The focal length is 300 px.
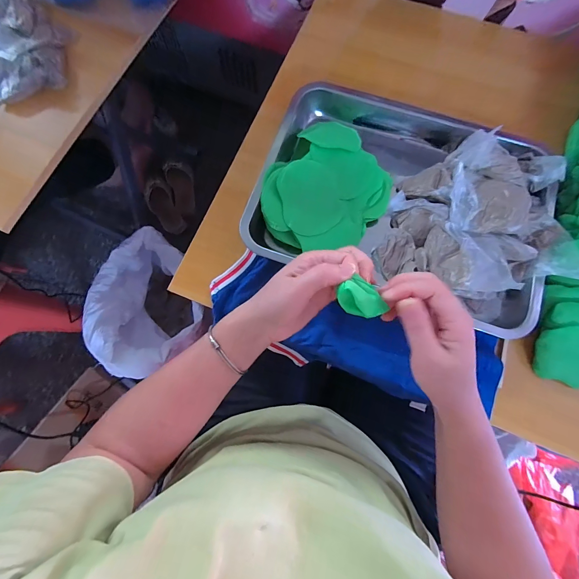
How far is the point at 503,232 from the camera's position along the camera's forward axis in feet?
1.156

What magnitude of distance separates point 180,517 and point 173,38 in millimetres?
1251

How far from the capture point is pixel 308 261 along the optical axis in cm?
26.3

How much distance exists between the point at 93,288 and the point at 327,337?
0.504 meters

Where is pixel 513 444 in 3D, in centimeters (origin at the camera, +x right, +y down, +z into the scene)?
(47.9, 33.1, 65.0)

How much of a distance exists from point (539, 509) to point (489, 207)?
789mm

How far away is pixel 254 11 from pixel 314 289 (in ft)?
2.528

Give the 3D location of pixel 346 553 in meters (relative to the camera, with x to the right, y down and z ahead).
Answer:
(0.038, 0.177, 0.204)

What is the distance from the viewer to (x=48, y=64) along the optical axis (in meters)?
0.416

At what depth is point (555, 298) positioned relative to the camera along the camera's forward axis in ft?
1.186

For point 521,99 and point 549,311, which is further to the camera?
point 521,99

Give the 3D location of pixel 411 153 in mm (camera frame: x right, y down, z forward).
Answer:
(180, -202, 441)

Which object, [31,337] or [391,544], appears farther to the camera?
[31,337]

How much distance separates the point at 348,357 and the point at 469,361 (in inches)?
5.72

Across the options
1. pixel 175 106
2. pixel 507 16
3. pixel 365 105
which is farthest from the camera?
pixel 175 106

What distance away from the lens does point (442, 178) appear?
389mm

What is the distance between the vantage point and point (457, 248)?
1.157 feet

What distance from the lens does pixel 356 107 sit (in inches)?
17.45

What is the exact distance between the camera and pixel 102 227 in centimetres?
95.2

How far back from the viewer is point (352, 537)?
211mm

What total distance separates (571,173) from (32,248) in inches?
49.17

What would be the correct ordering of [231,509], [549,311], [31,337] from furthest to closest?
[31,337]
[549,311]
[231,509]

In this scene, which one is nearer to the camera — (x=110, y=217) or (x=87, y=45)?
(x=87, y=45)
